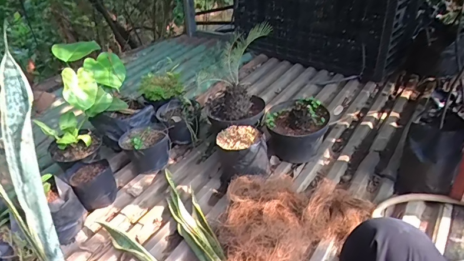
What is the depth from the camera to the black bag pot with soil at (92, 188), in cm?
111.4
